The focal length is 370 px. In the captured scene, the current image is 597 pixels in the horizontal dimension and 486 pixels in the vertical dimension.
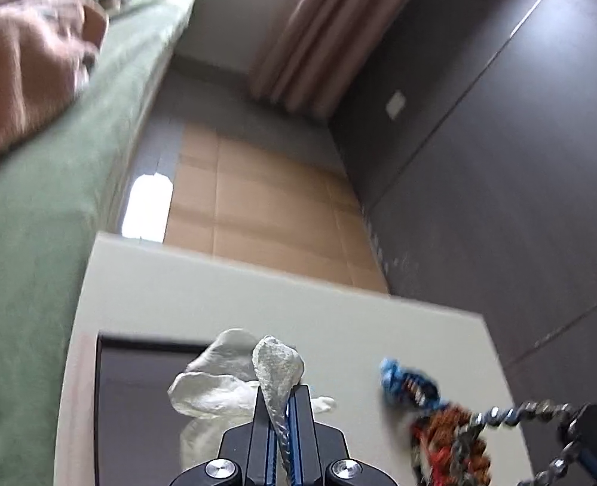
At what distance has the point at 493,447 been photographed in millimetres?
296

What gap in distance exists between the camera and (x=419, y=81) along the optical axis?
4.046 feet

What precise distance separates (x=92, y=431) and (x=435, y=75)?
136.5 centimetres

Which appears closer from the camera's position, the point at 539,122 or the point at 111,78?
the point at 111,78

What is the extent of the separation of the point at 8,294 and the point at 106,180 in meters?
0.16

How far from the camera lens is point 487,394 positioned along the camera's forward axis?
34.4 centimetres

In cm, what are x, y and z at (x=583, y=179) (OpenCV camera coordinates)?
(63.0, -17.0, 63.2)

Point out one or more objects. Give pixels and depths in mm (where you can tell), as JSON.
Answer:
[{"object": "white table", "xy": [450, 340], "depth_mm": 372}, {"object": "dark wardrobe", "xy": [546, 136], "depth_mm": 736}, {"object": "green sheet", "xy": [38, 268], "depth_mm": 208}, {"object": "white pouch fabric", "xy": [211, 394], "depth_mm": 136}, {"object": "white drawstring pouch", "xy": [277, 373], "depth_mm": 118}, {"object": "bracelet", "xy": [525, 415]}]

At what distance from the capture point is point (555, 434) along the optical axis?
53.4 centimetres

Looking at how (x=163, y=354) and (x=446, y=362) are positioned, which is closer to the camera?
(x=163, y=354)

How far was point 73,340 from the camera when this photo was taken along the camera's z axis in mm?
190

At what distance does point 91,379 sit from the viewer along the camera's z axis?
18.1 cm

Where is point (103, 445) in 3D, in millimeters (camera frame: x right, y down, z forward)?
(-84, 84, 125)

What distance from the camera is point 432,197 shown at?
1068mm

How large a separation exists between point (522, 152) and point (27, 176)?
0.98m

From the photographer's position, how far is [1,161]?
0.802ft

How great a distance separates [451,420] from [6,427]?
0.32 meters

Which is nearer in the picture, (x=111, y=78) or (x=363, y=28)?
(x=111, y=78)
